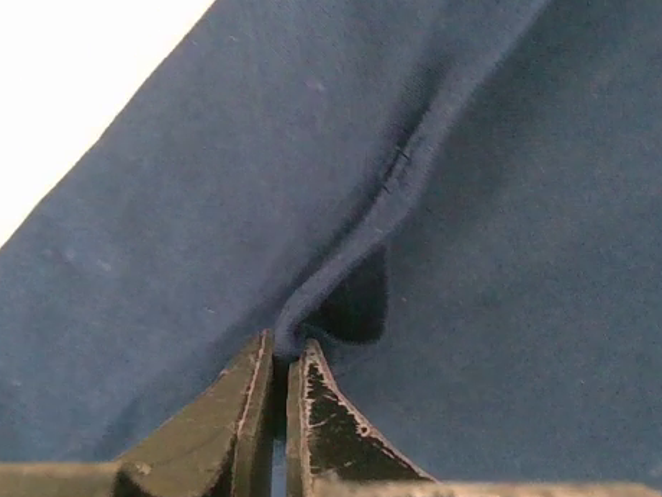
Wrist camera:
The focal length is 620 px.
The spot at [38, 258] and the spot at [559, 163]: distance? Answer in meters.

0.141

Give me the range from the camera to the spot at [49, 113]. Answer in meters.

0.174

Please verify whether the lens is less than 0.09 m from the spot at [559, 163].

no

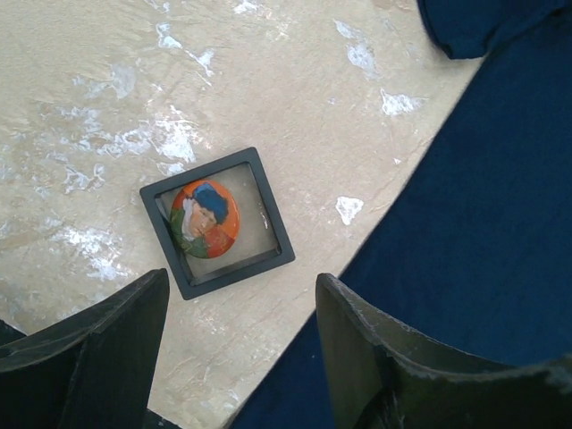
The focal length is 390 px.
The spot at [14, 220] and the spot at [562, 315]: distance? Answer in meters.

0.355

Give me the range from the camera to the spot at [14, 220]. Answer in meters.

0.218

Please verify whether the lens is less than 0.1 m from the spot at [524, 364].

no

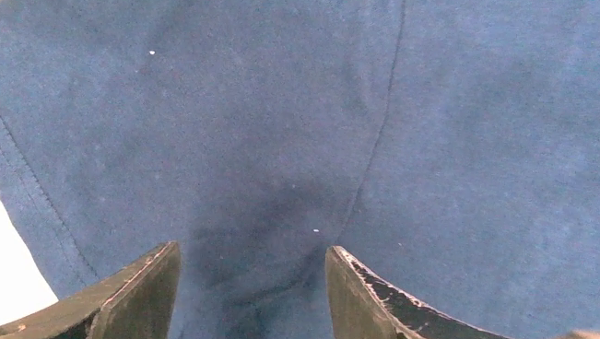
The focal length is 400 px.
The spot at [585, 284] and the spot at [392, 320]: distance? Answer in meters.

0.131

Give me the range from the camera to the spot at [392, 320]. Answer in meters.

0.079

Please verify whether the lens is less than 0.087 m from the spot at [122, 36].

no

